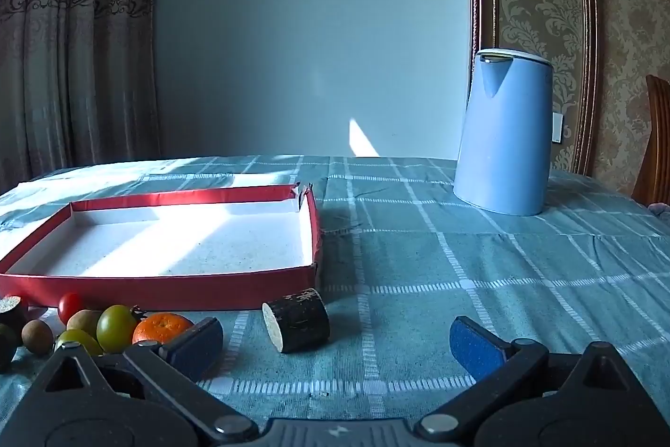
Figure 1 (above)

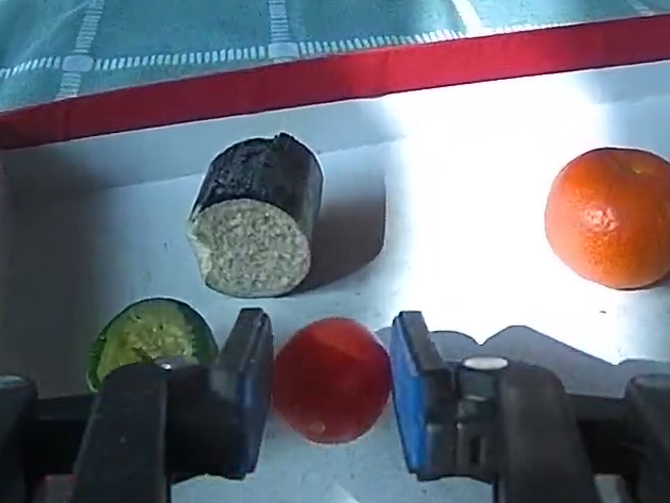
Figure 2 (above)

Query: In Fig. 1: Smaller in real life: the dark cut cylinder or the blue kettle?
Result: The dark cut cylinder.
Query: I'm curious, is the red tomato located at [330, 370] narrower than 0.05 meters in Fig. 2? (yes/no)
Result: Yes.
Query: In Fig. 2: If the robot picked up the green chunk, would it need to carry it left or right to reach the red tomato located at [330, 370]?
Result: Right.
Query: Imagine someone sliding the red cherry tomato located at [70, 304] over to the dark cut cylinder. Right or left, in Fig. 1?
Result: Right.
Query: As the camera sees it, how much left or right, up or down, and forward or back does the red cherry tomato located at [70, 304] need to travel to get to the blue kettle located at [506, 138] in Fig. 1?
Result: 0.430 meters right, 0.183 meters up and 0.216 meters forward.
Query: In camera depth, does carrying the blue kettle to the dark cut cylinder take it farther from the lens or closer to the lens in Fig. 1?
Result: Closer.
